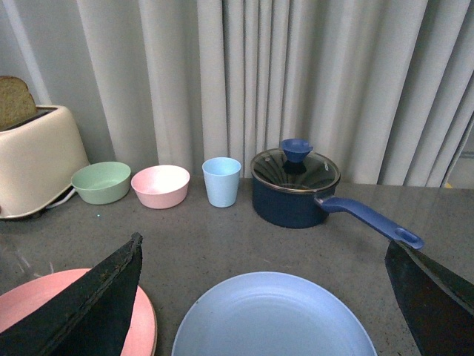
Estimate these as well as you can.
### How far ahead of your fingertips is the long handle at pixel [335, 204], counting only the way the gripper faces?
About 31.6cm.

### How far ahead of your fingertips is the pink plate at pixel [24, 300], counting only the way the gripper faces?
About 17.3cm.

### left/right distance from the fingertips to the pink plate at pixel [24, 300]
My estimate is 28.3cm to the left.

### can u tell if the long handle is left or right of gripper
Easy: right.

